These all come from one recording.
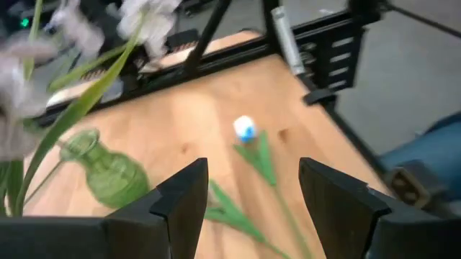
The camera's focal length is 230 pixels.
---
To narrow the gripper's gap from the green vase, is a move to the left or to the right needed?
left
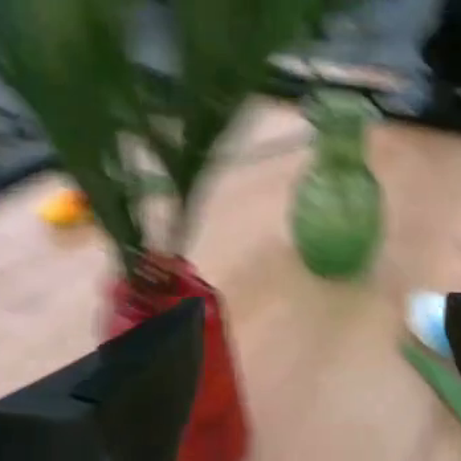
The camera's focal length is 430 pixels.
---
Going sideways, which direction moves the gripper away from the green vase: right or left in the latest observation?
left
